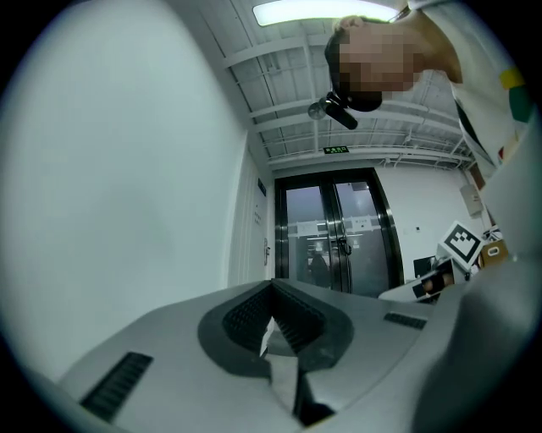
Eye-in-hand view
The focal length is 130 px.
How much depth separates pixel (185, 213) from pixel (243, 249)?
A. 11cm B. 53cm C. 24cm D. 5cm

B

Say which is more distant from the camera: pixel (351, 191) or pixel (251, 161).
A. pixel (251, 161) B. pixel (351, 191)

B

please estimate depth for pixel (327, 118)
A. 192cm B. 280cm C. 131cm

C

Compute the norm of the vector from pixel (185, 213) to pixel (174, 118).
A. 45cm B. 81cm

A

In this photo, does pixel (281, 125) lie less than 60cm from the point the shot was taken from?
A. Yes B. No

B

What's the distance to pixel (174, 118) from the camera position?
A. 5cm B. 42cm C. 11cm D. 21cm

B

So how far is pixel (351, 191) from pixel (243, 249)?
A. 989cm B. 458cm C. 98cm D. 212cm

D

